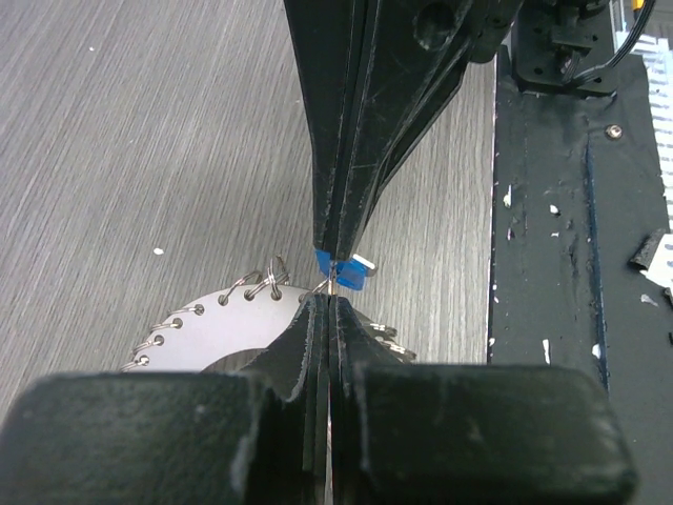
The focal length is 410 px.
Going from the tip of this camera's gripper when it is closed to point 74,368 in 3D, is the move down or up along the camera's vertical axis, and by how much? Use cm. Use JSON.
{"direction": "down", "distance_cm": 4.0}

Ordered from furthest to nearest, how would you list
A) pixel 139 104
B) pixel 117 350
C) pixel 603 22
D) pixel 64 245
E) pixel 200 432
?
pixel 603 22
pixel 139 104
pixel 64 245
pixel 117 350
pixel 200 432

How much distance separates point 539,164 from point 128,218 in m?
0.26

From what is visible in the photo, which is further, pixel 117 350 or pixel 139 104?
pixel 139 104

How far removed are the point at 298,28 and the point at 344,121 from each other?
24 mm

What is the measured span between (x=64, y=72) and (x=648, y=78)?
414mm

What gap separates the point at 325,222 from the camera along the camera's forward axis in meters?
0.13

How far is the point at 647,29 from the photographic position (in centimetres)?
31.3

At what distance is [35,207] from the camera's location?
24.5cm

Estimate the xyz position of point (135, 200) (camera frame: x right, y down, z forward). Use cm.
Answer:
(-12.2, -3.3, 24.8)

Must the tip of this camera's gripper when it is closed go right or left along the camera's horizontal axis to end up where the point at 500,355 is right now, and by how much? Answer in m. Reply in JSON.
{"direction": "right", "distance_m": 0.089}

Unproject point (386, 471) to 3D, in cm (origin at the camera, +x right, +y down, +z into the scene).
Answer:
(0.4, 1.6, 3.0)

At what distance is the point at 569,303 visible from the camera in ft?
0.75

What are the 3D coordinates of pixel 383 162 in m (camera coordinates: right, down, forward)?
(0.013, -0.026, 0.115)

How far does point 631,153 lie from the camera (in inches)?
10.45

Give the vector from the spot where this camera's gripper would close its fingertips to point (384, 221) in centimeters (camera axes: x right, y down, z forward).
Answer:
(3.1, -3.8, 9.7)

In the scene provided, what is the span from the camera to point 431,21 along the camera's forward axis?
0.09 meters

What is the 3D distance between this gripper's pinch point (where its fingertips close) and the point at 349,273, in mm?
15

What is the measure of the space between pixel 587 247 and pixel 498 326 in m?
0.08

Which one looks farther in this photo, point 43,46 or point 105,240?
point 43,46

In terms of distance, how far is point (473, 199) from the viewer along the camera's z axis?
0.831 feet

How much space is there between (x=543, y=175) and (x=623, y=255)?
0.07 metres

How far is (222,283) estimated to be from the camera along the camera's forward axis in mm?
230

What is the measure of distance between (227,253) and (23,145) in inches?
6.17

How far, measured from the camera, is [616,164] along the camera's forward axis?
262mm

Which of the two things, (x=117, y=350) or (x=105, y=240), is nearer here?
(x=117, y=350)

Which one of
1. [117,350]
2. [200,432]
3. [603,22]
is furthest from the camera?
[603,22]
